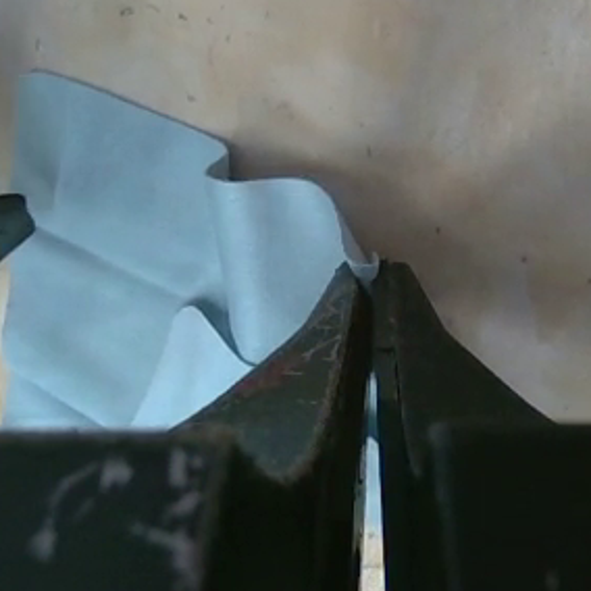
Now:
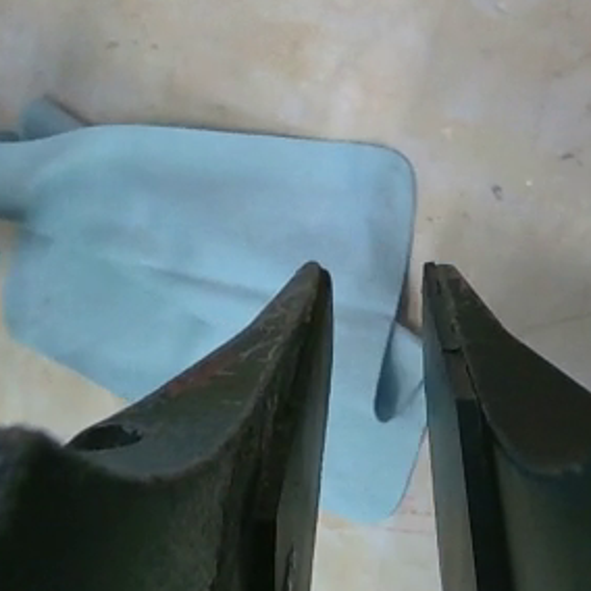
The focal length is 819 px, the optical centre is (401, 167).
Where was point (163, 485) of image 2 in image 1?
on the gripper
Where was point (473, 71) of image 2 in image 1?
out of view
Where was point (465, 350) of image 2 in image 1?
on the gripper
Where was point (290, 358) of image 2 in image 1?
on the gripper
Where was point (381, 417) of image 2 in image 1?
hidden
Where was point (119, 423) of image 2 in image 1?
on the gripper
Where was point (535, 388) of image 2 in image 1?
on the gripper
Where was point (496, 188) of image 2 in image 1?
out of view
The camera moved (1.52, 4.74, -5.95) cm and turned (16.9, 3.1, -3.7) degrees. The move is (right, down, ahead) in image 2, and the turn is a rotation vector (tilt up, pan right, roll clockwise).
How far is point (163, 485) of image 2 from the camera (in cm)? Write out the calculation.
Same point in image 1: it moves with the camera, so can't triangulate
Estimated depth ≈ 4.4 cm
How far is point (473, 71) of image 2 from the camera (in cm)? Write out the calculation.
Same point in image 1: out of view, so can't triangulate
Estimated depth ≈ 18.0 cm
